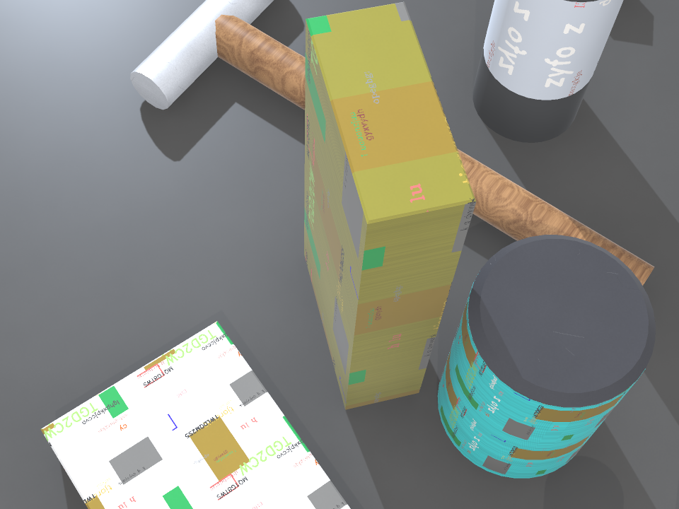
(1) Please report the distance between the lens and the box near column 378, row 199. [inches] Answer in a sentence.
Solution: From the lens, the box near column 378, row 199 is about 13.2 in away.
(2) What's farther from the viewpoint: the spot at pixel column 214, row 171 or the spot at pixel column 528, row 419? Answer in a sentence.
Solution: As for the spot at pixel column 214, row 171 and the spot at pixel column 528, row 419, the farther away is the spot at pixel column 214, row 171.
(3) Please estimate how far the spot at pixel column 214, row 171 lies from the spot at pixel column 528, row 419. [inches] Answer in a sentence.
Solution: From the spot at pixel column 214, row 171 to the spot at pixel column 528, row 419 it is 9.2 in.
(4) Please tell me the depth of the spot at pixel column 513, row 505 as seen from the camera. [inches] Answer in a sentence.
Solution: As far as I can tell, the spot at pixel column 513, row 505 is 18.8 in from the camera.
